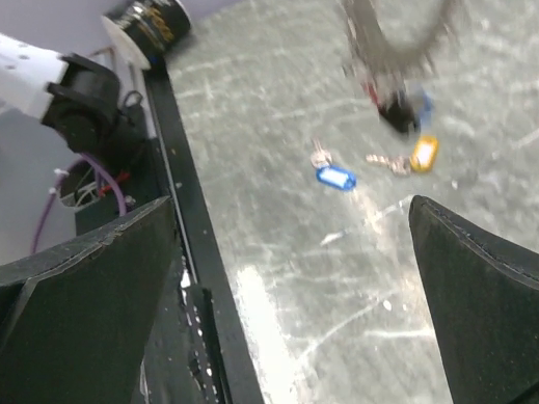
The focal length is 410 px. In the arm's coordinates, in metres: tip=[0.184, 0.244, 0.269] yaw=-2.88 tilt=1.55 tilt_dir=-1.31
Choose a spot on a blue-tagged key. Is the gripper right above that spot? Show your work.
Blue-tagged key: pixel (334, 178)
Going straight down, the gripper lands at: (375, 361)
Gap right in the image ≈ -0.026 m
Gap up in the image ≈ 0.189 m
Image right, in the arm's axes = (cos(yaw), sin(yaw)) = (cos(-2.88), sin(-2.88)) = (-0.966, -0.259)
Image up, in the arm's axes = (-sin(yaw), cos(yaw)) = (0.259, -0.966)
Move = gap right * image right + gap up * image up = -0.026 * (-0.966, -0.259) + 0.189 * (0.259, -0.966) = (0.074, -0.176) m
Target = tip + move = (0.184, 0.244) + (0.074, -0.176) = (0.258, 0.068) m
Length of the move = sqrt(0.074^2 + (-0.176)^2) = 0.191 m
Lined up (within 0.02 m)? 0.191 >= 0.02, so no
